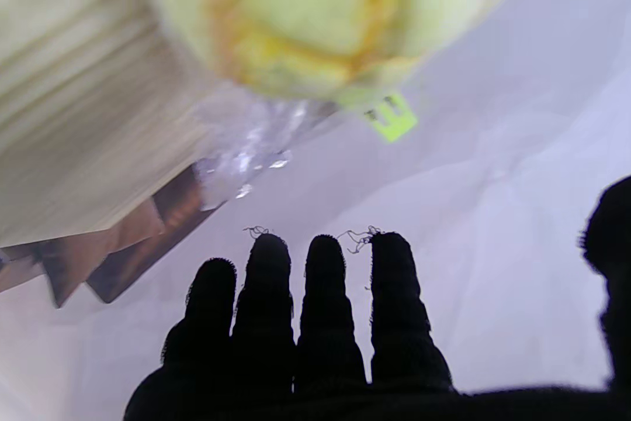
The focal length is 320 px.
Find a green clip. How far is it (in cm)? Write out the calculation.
Pixel: (392, 117)
Endpoints: (375, 130), (408, 105)
Size in the image = √((408 - 375)² + (130 - 105)²) = 41 px
Actual size ≈ 4.5 cm
Depth = focal length · actual size / size in the image = 320 · 4.5 / 41 = 35.1 cm
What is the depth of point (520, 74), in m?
0.353
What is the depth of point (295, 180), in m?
0.369
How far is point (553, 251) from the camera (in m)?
0.360
